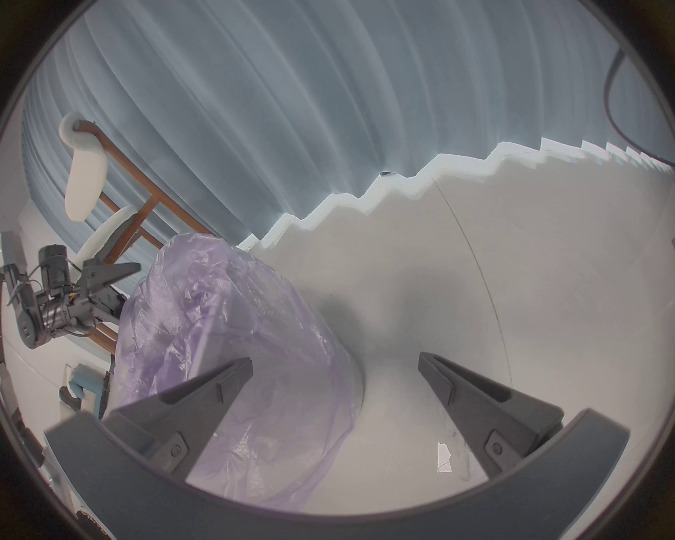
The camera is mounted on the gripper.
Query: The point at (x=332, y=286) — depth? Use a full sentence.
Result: The point at (x=332, y=286) sits 39.9 centimeters from the camera.
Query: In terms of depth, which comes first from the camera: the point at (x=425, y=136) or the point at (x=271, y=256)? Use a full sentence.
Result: Out of the point at (x=425, y=136) and the point at (x=271, y=256), closest to the camera is the point at (x=425, y=136).
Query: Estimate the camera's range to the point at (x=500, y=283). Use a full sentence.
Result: Measured from the camera, the point at (x=500, y=283) is 23.6 centimeters away.
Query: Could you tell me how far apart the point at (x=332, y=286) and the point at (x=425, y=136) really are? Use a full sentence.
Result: As the crow flies, the point at (x=332, y=286) to the point at (x=425, y=136) is 44.1 centimeters.
